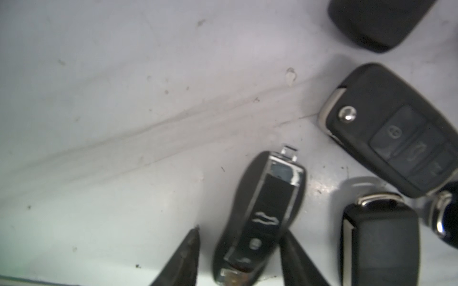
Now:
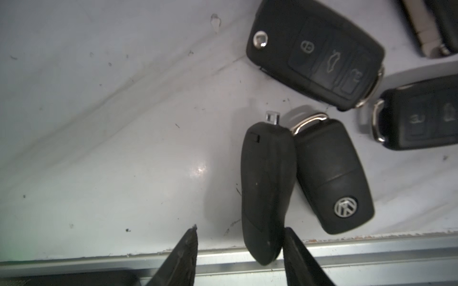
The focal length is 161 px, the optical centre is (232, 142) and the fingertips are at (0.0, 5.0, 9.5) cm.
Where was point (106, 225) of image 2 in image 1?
[114, 255]
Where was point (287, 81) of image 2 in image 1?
[360, 157]
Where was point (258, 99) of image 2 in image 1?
[315, 161]
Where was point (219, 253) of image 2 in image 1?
out of view
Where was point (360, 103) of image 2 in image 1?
[428, 193]
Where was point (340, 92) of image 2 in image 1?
[414, 182]
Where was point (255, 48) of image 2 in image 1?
[338, 119]
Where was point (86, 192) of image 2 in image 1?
[101, 216]
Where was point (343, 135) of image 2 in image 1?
[414, 228]
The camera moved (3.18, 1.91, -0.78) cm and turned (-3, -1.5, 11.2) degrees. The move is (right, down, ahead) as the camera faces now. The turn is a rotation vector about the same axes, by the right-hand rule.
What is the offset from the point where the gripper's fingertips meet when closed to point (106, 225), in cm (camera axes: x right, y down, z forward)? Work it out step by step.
Match in image 1: (114, 255)
Lens distortion: small
Corrected for the turn = (114, 255) rotated by (3, 1.5, -11.2) degrees = (146, 260)
Disparity in x = 146 - 106 = 40 px
Pixels from centre = 146 - 232 = -86 px
Depth = (focal length * move right - pixels from centre * move ahead) / disparity = (161 * 3.18 - (-86) * (-0.78)) / 40 = (511.98 - 67.08) / 40 = 444.9 / 40 = 11.1 cm
Right of the camera ~ -8.8 cm
Down from the camera ~ 5.4 cm
From the fingertips = (right, down, depth) - fingertips = (-8.8, 5.4, 11.1) - (0.0, 5.0, 9.5) = (-8.8, 0.4, 1.6) cm
Between the fingers? no
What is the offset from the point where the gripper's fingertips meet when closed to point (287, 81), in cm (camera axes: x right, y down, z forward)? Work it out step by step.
Match in image 1: (360, 157)
Lens distortion: small
Corrected for the turn = (360, 157) rotated by (3, 1.5, -11.2) degrees = (367, 123)
Disparity in x = 367 - 287 = 80 px
Pixels from centre = 367 - 232 = 135 px
Depth = (focal length * move right - pixels from centre * move ahead) / disparity = (161 * 3.18 - 135 * (-0.78)) / 80 = (511.98 - (-105.3)) / 80 = 617.28 / 80 = 7.7 cm
Right of the camera = (x - centre x) * depth / focal length = (287 - 232) * 7.7 / 161 = 2.6 cm
Down from the camera = (y - centre y) * depth / focal length = (81 - 142) * 7.7 / 161 = -2.9 cm
From the fingertips = (right, down, depth) - fingertips = (2.6, -2.9, 7.7) - (0.0, 5.0, 9.5) = (2.6, -7.9, -1.8) cm
Between the fingers? no
